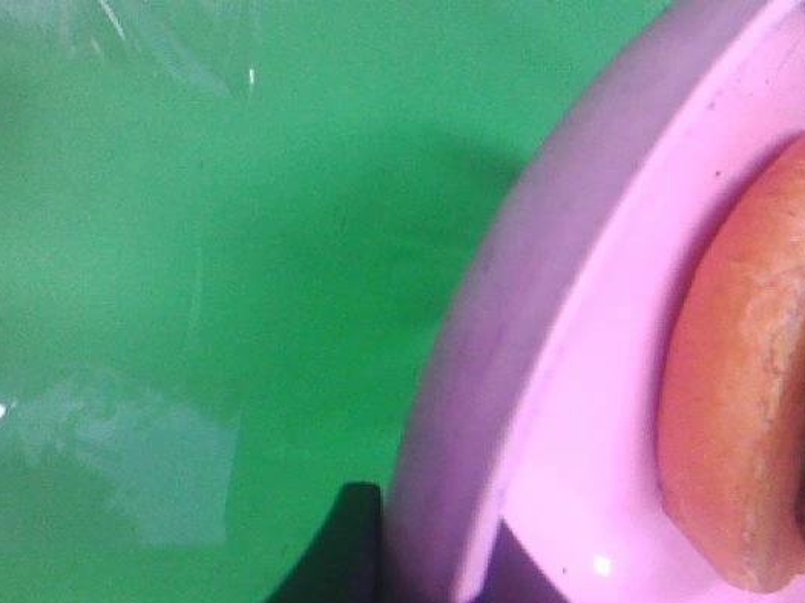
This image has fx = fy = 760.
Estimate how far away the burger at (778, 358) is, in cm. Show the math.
Real span ≈ 8.7 cm
Edge pixels: (778, 155), (778, 589)
Span in the image = 589 − 155 = 434 px
Depth = focal length × real span ÷ span in the image = 760 × 8.7 ÷ 434 = 15.2 cm
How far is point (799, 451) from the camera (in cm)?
14.7
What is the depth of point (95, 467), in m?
0.214
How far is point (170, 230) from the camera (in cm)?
20.9
